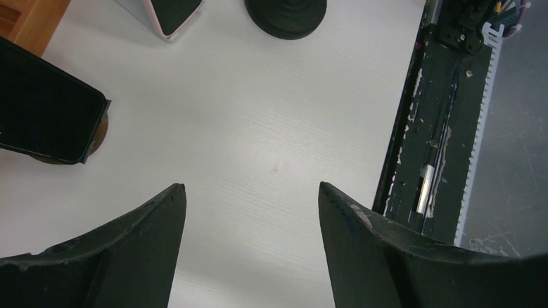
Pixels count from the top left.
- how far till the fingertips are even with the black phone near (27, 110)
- roughly 0.096 m
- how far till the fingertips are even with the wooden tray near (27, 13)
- roughly 0.209 m
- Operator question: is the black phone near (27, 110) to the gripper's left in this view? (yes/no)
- yes
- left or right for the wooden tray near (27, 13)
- left
